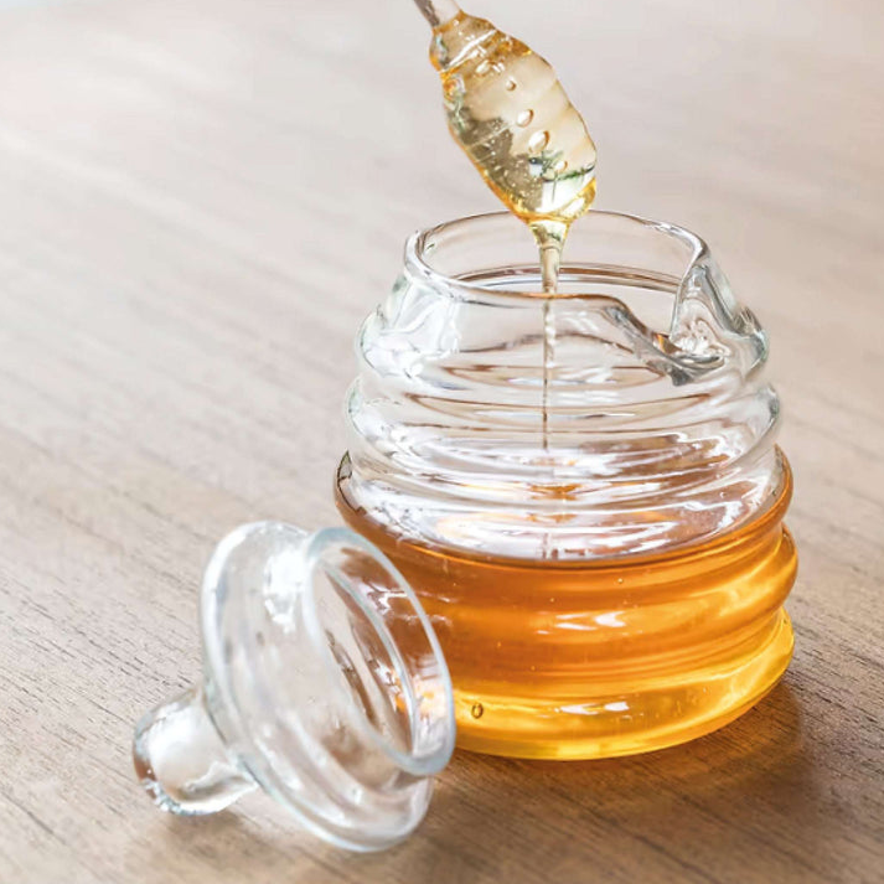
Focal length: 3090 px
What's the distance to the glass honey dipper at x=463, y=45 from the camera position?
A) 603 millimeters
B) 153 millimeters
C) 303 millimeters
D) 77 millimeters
A)
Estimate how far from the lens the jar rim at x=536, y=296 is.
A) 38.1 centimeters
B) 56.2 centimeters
B)
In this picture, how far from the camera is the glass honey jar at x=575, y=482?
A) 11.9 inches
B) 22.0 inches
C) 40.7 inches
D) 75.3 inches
B)
